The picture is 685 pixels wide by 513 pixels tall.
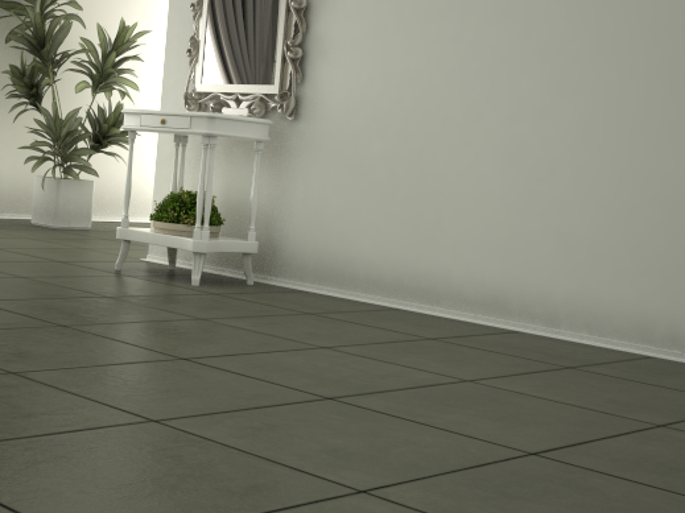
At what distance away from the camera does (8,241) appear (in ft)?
22.3

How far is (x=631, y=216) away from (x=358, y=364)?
4.75 ft

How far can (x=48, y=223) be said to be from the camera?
8.26 meters

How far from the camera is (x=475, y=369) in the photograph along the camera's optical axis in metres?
3.73

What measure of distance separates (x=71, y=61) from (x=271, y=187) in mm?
3532

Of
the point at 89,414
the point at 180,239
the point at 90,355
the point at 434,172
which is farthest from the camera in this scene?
the point at 180,239

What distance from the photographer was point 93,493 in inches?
79.9

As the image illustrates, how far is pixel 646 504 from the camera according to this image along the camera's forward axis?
7.60 ft

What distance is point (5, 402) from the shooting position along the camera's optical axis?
2.66 meters

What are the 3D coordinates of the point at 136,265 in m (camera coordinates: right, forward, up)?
(-1.08, 6.07, -0.05)

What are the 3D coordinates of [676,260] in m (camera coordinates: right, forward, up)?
(1.24, 4.38, -0.01)

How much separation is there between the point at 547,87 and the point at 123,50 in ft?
15.1

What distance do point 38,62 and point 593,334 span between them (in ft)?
16.1

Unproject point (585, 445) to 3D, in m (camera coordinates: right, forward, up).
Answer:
(0.57, 2.79, -0.44)

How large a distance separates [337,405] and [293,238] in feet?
9.03

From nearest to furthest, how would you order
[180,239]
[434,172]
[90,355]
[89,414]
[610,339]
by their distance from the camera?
[89,414]
[90,355]
[610,339]
[434,172]
[180,239]

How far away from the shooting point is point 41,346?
343 centimetres

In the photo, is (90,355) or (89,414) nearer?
(89,414)

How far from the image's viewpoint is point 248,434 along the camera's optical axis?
8.45 feet

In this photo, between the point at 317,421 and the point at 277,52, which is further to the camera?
the point at 277,52

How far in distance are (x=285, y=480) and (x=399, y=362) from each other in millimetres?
1544

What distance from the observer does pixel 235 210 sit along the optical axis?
5954 mm

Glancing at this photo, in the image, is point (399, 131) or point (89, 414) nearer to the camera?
point (89, 414)
